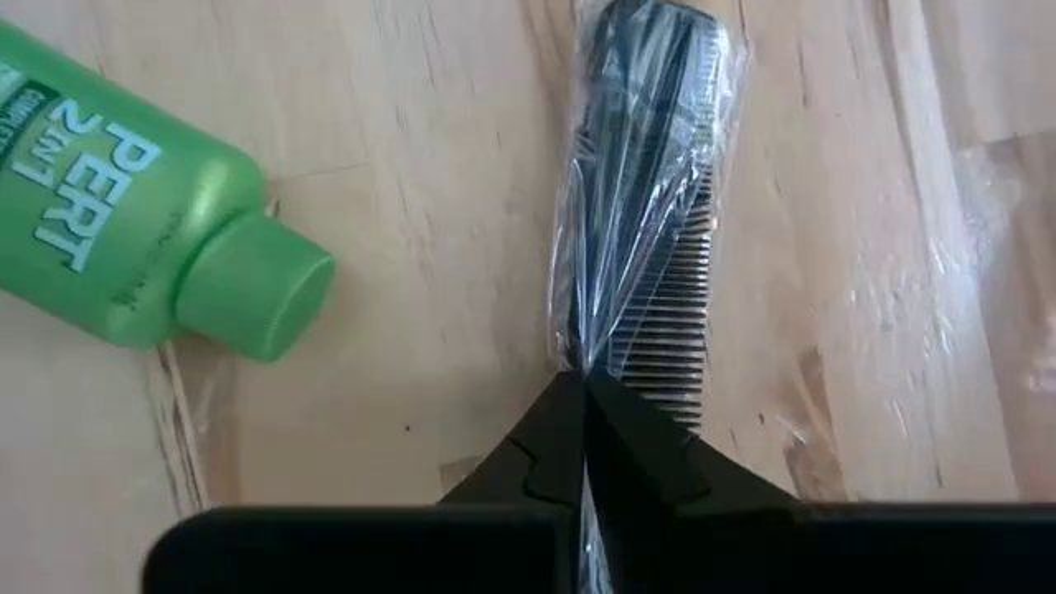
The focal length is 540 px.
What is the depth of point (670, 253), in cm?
11.0
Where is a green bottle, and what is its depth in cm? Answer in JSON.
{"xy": [134, 215], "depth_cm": 7.7}
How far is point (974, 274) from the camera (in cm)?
12.5
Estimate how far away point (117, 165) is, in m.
0.076
